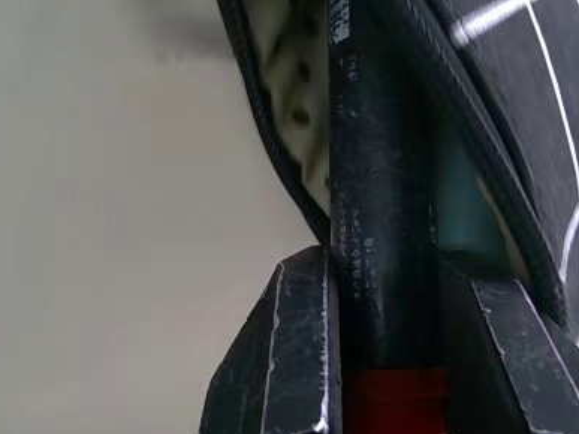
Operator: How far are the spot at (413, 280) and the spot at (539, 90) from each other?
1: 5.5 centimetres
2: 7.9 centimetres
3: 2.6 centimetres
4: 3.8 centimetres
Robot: 4: 3.8 centimetres
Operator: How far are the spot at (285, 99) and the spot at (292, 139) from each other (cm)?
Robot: 0.9 centimetres
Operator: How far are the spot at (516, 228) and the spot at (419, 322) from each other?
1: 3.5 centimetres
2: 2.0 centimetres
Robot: 2: 2.0 centimetres
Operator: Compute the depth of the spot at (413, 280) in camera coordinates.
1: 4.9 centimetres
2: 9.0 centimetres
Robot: 2: 9.0 centimetres
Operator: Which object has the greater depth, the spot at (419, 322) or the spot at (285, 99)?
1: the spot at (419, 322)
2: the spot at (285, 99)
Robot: 2: the spot at (285, 99)
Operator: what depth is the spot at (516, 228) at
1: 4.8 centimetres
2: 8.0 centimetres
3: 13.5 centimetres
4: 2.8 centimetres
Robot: 2: 8.0 centimetres
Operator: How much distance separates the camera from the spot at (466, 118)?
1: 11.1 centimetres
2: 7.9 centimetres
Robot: 2: 7.9 centimetres
